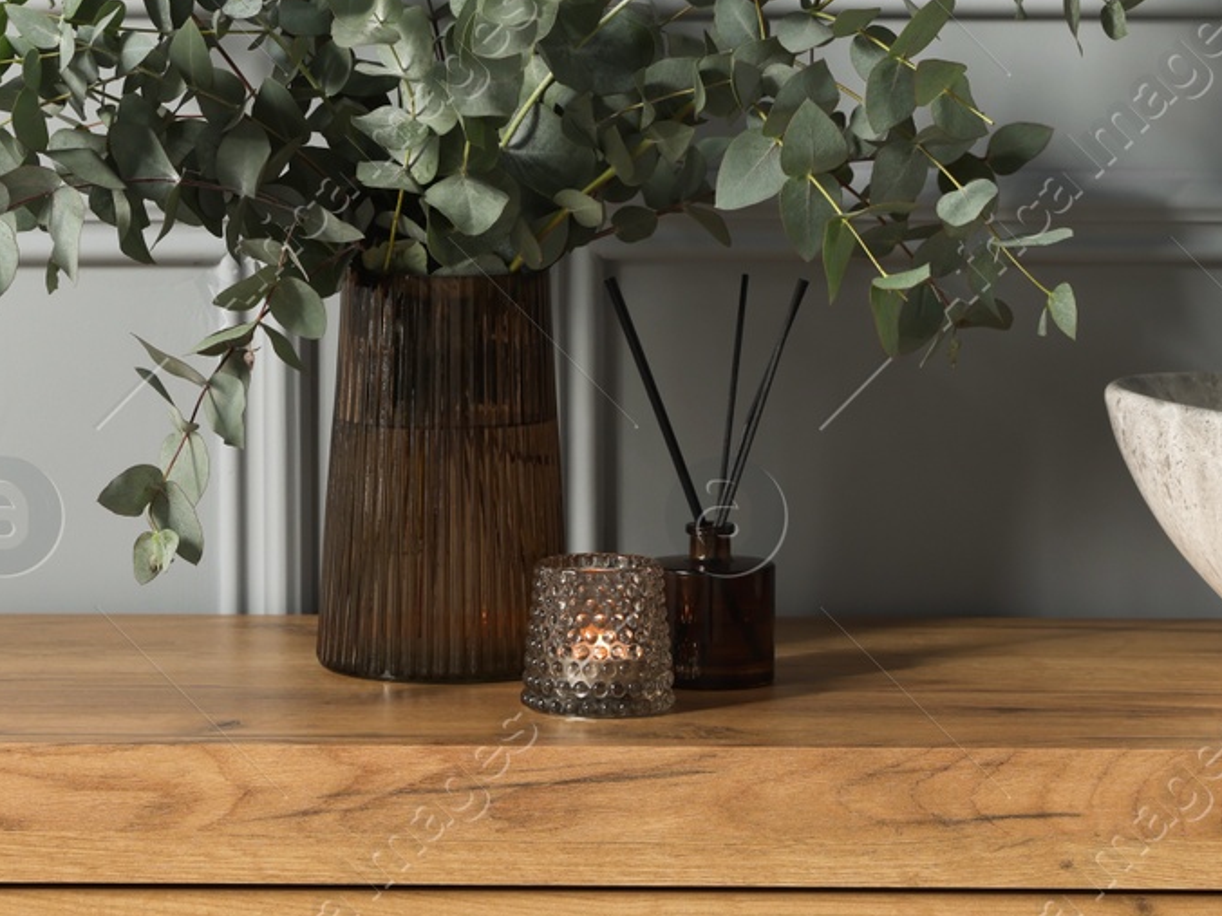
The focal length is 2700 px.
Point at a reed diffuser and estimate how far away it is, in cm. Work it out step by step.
Location: (711, 557)
Opposite edges: (725, 691), (736, 280)
Size in the image = √((736 - 725)² + (691 - 280)²) = 411 px
Physical size ≈ 21.0 cm
Distance from the camera = focal length × physical size / size in the image = 2700 × 21.0 / 411 = 138.0 cm
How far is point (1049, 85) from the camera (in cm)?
161.4
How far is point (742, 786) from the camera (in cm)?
125.7
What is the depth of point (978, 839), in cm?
125.3
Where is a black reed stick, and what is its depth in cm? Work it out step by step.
Location: (655, 398)
Opposite edges: (610, 277), (698, 514)
Size in the image = √((698 - 610)² + (514 - 277)²) = 253 px
Physical size ≈ 13.4 cm
Distance from the camera = focal length × physical size / size in the image = 2700 × 13.4 / 253 = 143.0 cm
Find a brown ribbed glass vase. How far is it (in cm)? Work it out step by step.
Location: (438, 477)
Opposite edges: (418, 680), (460, 277)
Size in the image = √((460 - 418)² + (680 - 277)²) = 405 px
Physical size ≈ 20.8 cm
Distance from the camera = focal length × physical size / size in the image = 2700 × 20.8 / 405 = 138.7 cm
